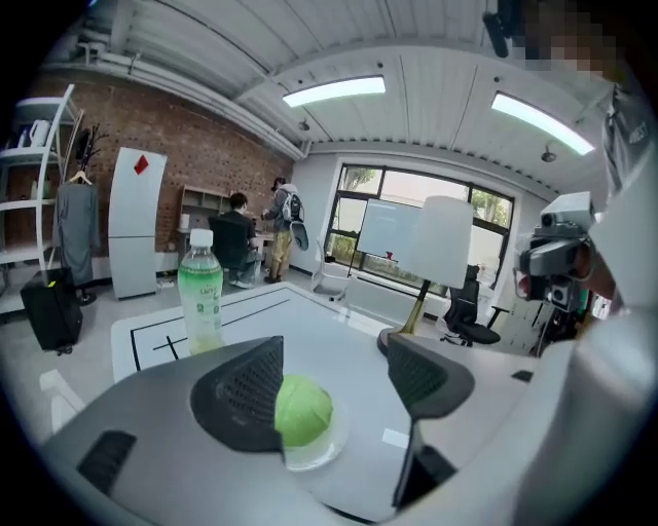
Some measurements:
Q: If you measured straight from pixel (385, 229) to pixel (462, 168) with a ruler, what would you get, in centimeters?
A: Approximately 179.2 cm.
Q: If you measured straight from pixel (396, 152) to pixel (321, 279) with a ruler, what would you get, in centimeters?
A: Approximately 256.5 cm.
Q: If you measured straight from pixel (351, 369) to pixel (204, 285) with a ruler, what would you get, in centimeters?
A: Approximately 30.6 cm.
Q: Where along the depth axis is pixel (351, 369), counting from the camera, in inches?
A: 11.3 in.
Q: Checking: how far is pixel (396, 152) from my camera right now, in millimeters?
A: Looks like 2286 mm.
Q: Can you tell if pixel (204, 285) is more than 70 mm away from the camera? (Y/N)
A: Y
